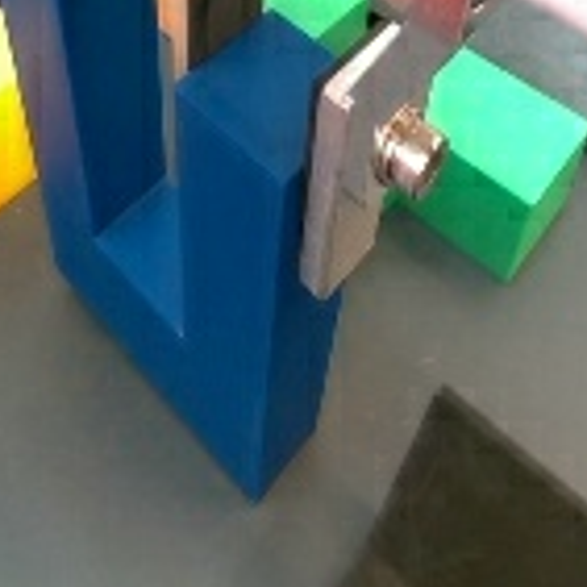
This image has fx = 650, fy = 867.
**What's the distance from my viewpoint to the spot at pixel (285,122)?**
That's 0.138 meters.

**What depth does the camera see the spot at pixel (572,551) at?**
The depth is 0.161 meters.

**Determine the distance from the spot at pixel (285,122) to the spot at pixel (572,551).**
About 0.103 meters.

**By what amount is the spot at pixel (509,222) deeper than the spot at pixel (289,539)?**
The spot at pixel (509,222) is farther by 0.044 meters.

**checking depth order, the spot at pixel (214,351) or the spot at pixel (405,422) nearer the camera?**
The spot at pixel (214,351) is closer.

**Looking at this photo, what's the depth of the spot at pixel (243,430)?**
0.191 meters from the camera.

